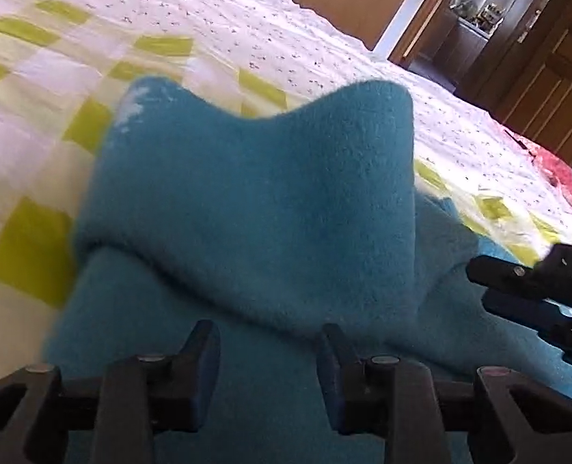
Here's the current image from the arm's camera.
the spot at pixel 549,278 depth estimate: 0.22 m
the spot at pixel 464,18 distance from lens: 5.31 m
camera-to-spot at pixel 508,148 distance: 1.07 m
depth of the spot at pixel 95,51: 0.38 m
